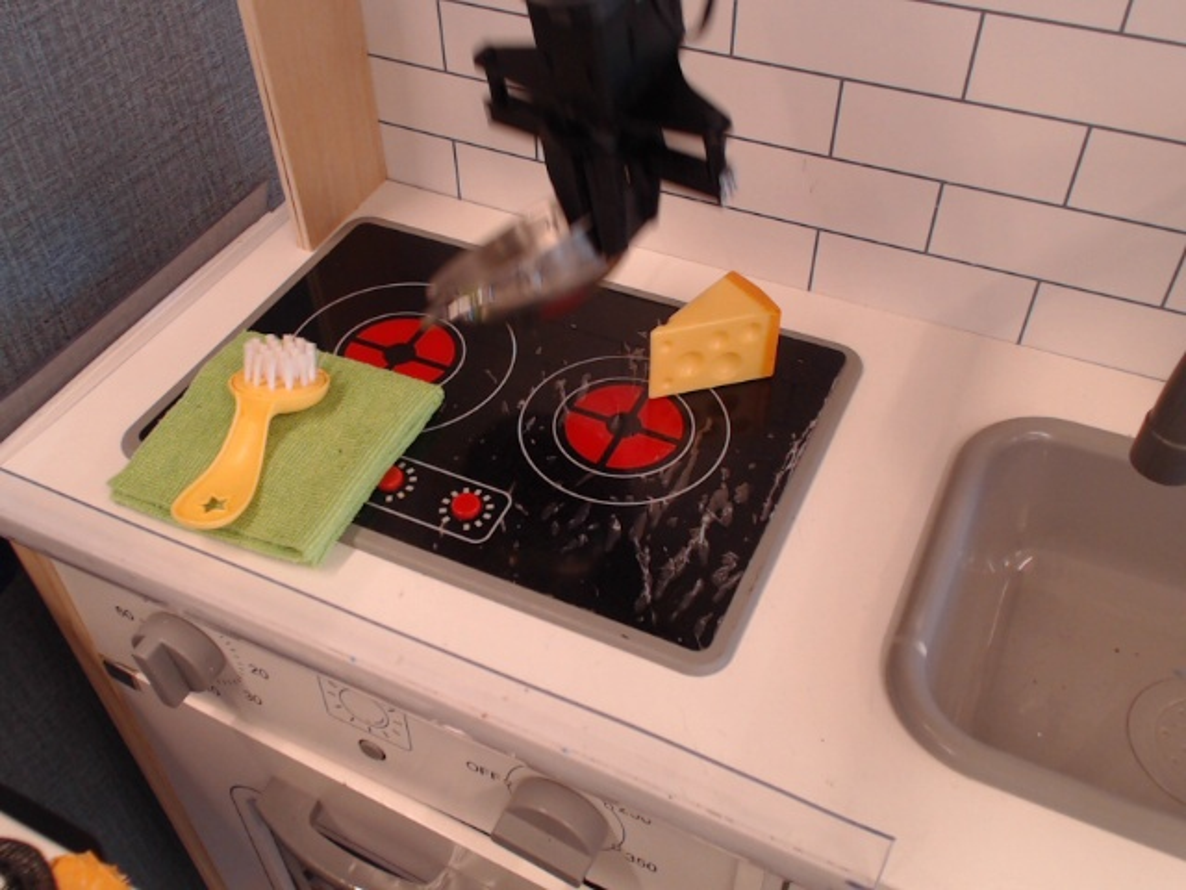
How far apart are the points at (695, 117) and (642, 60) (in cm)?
2.9
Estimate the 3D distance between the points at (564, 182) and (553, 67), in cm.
4.8
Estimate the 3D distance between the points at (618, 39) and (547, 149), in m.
0.055
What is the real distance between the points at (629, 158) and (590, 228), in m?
0.052
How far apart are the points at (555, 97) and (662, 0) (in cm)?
4.7
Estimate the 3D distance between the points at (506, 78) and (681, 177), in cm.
7.3
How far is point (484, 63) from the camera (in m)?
0.403
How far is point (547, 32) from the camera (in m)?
0.364
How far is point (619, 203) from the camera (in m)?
0.402
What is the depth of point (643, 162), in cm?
39.3
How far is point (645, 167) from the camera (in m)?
0.394
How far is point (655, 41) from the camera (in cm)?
37.9
